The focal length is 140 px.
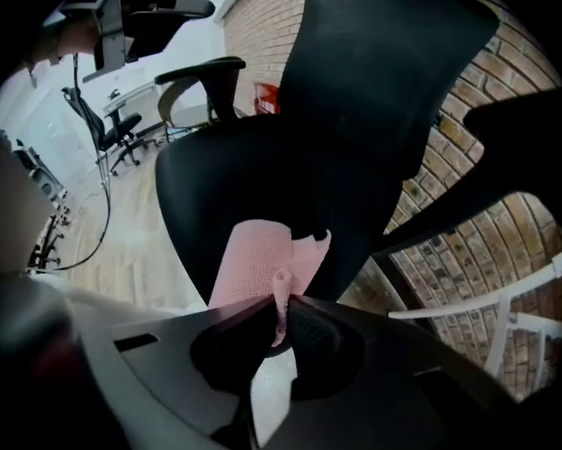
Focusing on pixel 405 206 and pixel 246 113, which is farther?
pixel 246 113

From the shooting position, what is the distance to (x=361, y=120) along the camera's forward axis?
27.1 cm

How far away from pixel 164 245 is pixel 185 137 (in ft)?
2.112

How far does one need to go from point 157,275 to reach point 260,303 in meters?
0.799

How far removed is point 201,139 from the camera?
28.1 centimetres

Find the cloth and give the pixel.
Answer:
(259, 259)

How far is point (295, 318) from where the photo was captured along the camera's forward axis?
9.1cm

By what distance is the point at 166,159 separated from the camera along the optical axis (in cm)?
25.2

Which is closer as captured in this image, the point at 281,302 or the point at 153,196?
the point at 281,302

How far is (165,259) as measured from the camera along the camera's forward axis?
0.601m

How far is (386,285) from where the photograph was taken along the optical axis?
0.579 meters

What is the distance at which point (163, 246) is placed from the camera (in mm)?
639

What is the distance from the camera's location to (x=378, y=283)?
2.016ft

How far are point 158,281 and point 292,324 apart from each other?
797 mm

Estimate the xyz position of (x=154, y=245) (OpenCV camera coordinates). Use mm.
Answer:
(-733, 122, 634)

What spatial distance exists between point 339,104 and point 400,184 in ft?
0.877

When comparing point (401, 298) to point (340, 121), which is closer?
point (340, 121)

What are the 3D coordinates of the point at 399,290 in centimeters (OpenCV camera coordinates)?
(58.3, 32.4, 51.6)
